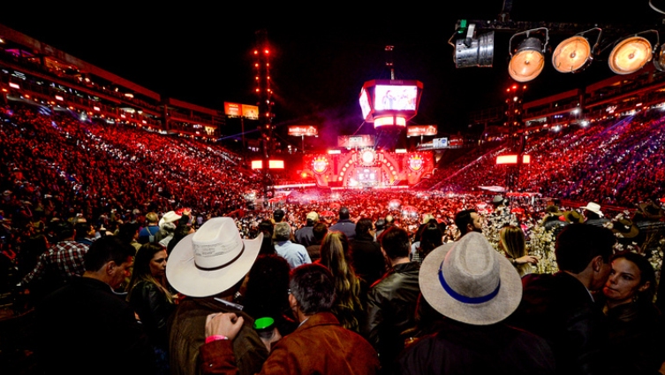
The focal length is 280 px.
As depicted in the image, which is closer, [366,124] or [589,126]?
[589,126]

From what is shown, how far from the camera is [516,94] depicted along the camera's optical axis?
28.5 m

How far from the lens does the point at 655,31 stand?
3.37m

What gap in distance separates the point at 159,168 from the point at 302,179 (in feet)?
63.8

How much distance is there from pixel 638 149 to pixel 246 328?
32.7 meters

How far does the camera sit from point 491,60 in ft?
13.9

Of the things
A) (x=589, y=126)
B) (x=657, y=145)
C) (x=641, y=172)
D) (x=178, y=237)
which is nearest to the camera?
(x=178, y=237)

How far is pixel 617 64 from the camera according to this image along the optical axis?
3.84 metres

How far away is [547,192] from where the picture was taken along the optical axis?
2250 centimetres

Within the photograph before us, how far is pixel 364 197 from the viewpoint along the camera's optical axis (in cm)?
2253

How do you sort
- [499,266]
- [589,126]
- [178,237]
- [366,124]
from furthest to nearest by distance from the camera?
[366,124] → [589,126] → [178,237] → [499,266]

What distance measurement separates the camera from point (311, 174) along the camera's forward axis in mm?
38994

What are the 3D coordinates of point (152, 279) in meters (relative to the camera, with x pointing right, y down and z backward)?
(-1.79, 0.92, -2.91)

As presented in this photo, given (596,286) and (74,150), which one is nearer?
(596,286)

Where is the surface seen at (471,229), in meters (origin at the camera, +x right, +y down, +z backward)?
(2.30, 0.69, -4.55)

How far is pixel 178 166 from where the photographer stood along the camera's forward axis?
26.4 m

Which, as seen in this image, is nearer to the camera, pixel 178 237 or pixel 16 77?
pixel 178 237

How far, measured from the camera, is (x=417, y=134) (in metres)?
45.2

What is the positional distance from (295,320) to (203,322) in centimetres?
85

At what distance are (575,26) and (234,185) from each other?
28.3 metres

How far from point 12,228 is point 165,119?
1514 inches

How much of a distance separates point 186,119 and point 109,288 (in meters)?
48.8

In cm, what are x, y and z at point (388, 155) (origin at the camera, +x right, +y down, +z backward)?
(736, -418, -3673)
